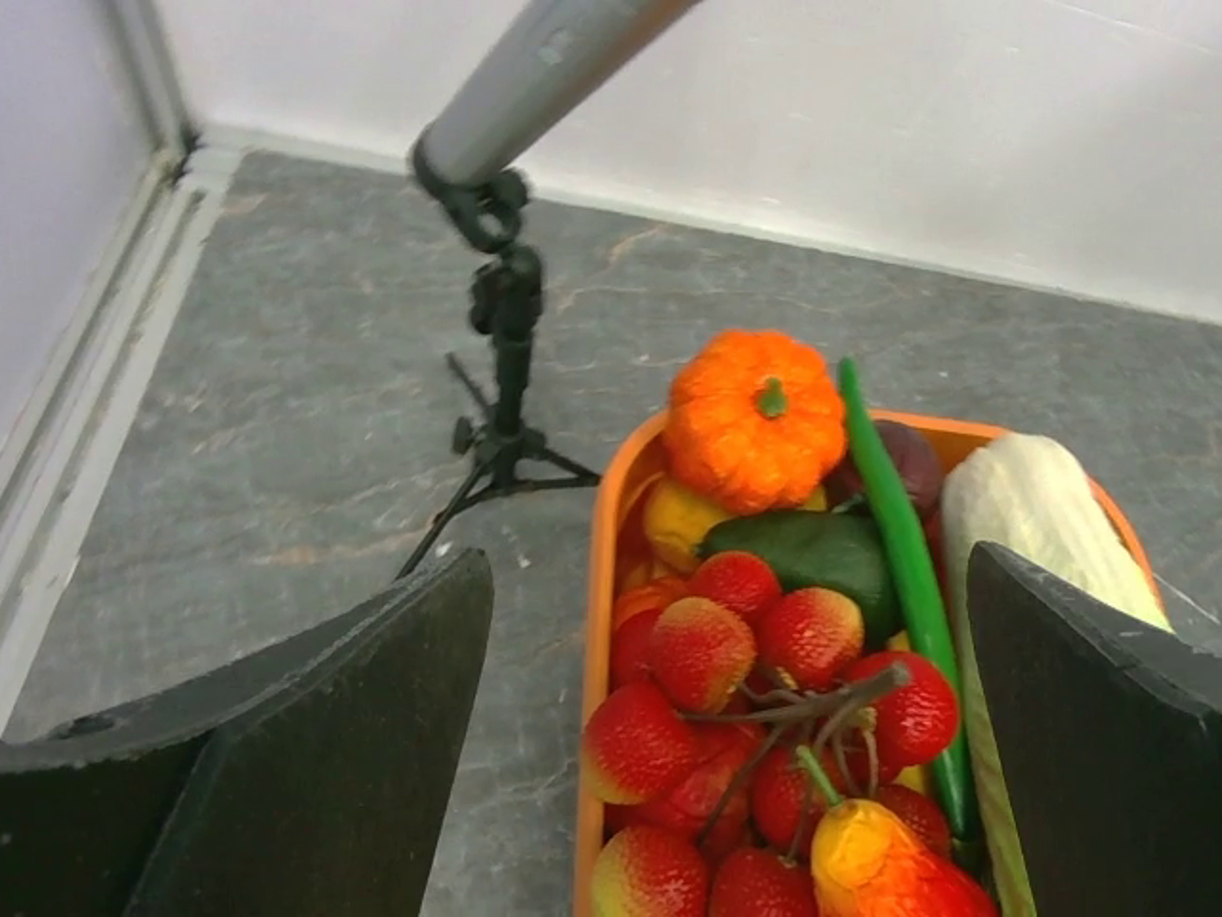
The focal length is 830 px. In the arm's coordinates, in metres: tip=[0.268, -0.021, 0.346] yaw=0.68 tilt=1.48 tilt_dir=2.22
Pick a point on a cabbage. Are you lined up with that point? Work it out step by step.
Cabbage: pixel (1053, 514)
Where the gripper would land if lowered straight down: (602, 771)
Error right in the image ≈ 0.159 m
Error up in the image ≈ 0.094 m
Image right, in the arm's axes = (cos(yaw), sin(yaw)) = (cos(0.68), sin(0.68)) = (0.778, 0.629)
Image up, in the arm's axes = (-sin(yaw), cos(yaw)) = (-0.629, 0.778)
Move = error right × image right + error up × image up = 0.159 × (0.778, 0.629) + 0.094 × (-0.629, 0.778) = (0.065, 0.173) m
Target = tip + move = (0.268, -0.021) + (0.065, 0.173) = (0.333, 0.152) m
Length of the move = √(0.065² + 0.173²) = 0.185 m
Lined up (within 0.02 m)? 0.185 ≥ 0.02, so no
